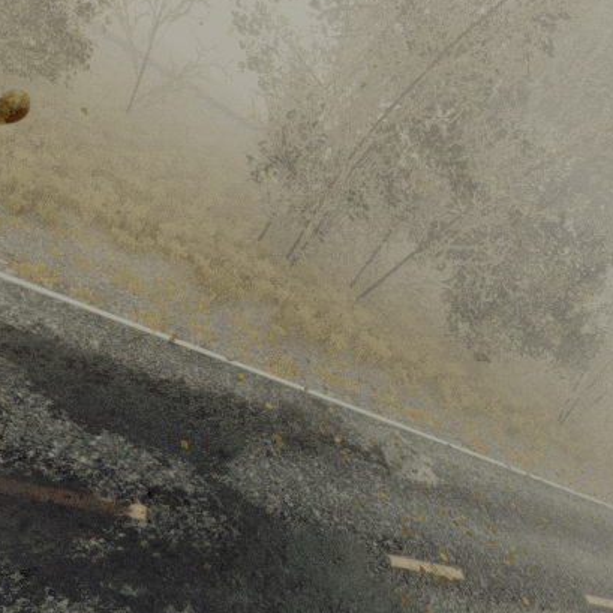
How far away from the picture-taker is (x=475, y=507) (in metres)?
8.86

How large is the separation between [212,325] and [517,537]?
23.8ft

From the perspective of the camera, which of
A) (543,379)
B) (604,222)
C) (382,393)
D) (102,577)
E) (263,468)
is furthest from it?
(543,379)

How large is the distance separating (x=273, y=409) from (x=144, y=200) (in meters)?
7.86

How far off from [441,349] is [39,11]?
1407 centimetres

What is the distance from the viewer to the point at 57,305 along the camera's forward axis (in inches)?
276

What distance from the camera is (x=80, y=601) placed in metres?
3.70

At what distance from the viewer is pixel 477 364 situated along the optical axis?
55.3 ft

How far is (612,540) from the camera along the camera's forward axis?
37.6ft

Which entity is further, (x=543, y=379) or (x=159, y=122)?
(x=543, y=379)

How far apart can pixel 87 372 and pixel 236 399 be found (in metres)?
2.26

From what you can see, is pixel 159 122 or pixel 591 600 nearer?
pixel 591 600

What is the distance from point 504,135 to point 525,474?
9693 mm

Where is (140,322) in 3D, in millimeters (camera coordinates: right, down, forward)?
(-2753, 326, 7966)

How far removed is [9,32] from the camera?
12.4m

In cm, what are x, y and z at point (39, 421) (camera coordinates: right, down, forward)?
(-286, 126, 500)

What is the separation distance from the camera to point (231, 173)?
67.8 feet

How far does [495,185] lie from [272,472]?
38.8ft

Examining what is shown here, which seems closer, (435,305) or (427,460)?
(427,460)

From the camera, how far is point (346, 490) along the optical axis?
699cm

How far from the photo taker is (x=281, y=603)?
15.5 feet

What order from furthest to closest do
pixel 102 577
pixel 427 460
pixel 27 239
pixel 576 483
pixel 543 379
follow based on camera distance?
pixel 543 379
pixel 576 483
pixel 427 460
pixel 27 239
pixel 102 577

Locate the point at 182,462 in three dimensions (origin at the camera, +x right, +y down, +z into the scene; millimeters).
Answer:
(-1518, 1924, 5630)
